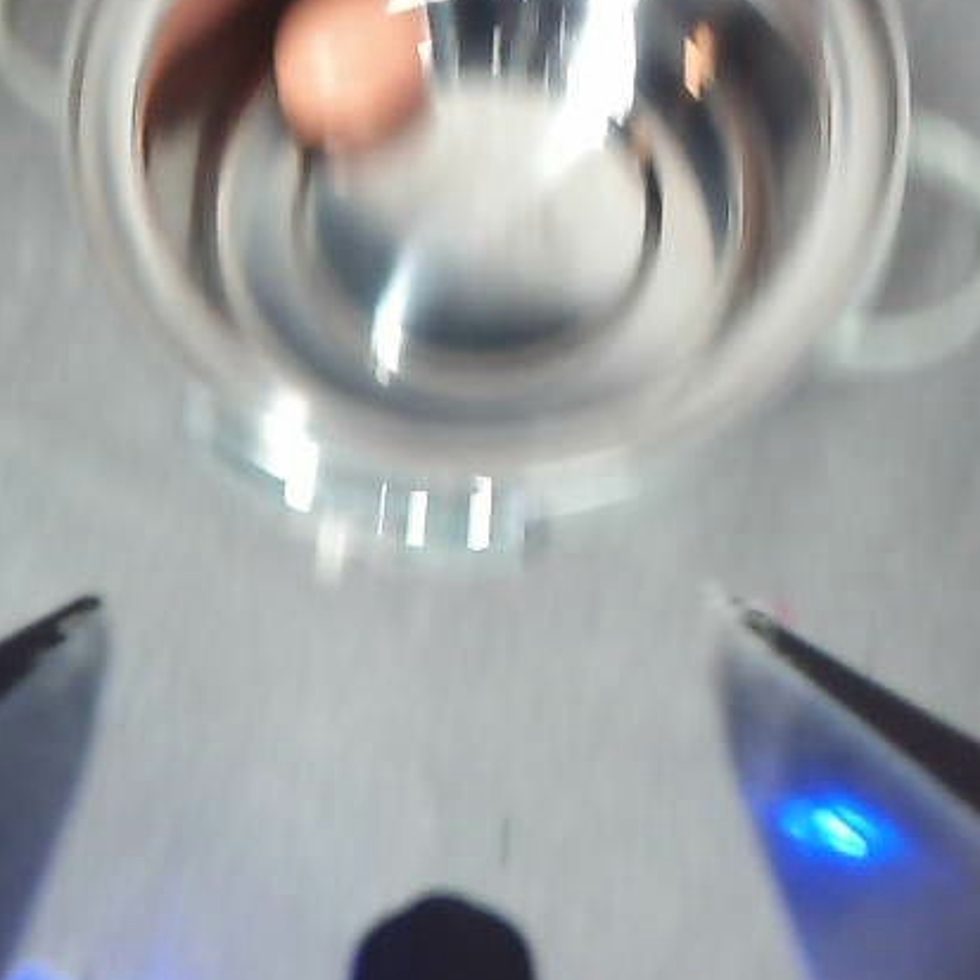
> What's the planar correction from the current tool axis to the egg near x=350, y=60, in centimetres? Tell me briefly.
Go 2.6 cm to the left and 5.4 cm up.
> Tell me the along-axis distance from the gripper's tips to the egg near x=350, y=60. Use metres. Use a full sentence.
The forward offset of the egg near x=350, y=60 from the gripper's fingertips along the gripper's pointing direction is 0.269 m.
